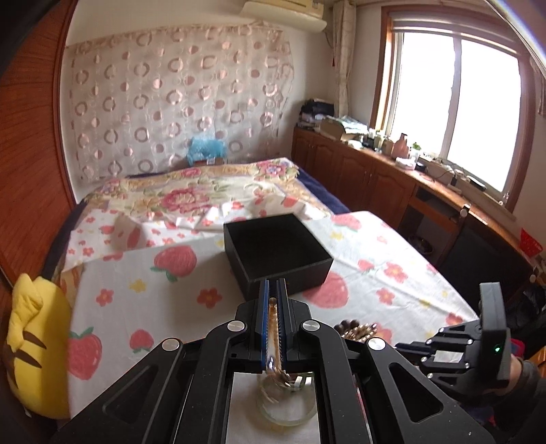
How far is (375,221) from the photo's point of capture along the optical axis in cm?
49.8

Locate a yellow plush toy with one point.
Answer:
(34, 345)

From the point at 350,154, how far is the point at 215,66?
1473 mm

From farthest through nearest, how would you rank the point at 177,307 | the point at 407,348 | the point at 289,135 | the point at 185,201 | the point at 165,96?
the point at 289,135 → the point at 165,96 → the point at 185,201 → the point at 177,307 → the point at 407,348

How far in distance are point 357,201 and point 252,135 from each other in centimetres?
123.4

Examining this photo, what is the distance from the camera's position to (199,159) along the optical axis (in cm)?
177.6

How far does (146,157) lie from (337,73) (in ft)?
6.877

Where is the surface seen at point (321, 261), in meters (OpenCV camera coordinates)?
(0.074, 0.043, 0.308)

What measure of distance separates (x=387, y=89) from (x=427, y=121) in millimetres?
504

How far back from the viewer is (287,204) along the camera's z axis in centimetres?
91.3

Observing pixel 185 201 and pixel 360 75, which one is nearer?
pixel 185 201

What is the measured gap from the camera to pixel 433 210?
1.019 m

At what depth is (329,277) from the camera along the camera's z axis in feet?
1.091

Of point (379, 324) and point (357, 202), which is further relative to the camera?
point (357, 202)

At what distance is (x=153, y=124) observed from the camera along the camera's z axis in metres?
1.511

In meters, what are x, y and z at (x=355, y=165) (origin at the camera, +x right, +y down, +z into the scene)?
(0.668, -0.538, 1.548)

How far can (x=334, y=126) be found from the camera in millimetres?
1637

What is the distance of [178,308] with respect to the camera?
0.255 metres
